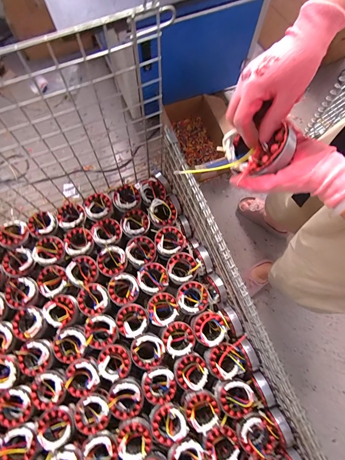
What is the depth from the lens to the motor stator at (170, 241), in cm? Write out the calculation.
Edge pixels: (157, 250), (185, 236)
True size across the view ≈ 9.5 cm
Size in pixels = sqrt((185 - 157)^2 + (250 - 236)^2) = 31 px
Focal length ≈ 270 px
Distance = focal length * true size / size in pixels = 270 * 9.5 / 31 = 82.7 cm
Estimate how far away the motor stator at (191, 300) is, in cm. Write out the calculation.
Edge pixels: (192, 280), (192, 315)
True size across the view ≈ 9.7 cm
Size in pixels = 315 - 280 = 35 px
Distance = focal length * true size / size in pixels = 270 * 9.7 / 35 = 74.8 cm
